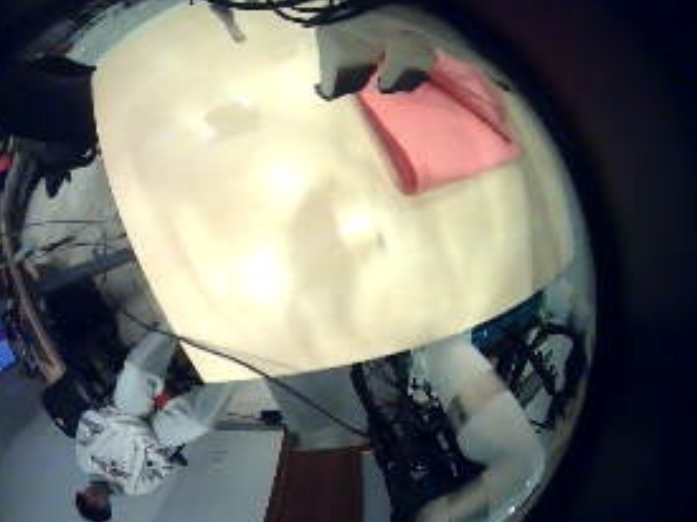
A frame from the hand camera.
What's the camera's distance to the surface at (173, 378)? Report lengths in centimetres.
70.3

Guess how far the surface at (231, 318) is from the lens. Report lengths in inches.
8.4

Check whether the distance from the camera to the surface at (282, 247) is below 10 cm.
no

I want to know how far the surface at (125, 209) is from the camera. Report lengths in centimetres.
14.8

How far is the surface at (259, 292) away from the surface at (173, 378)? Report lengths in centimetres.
131.6

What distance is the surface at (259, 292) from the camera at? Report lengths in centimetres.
21.7

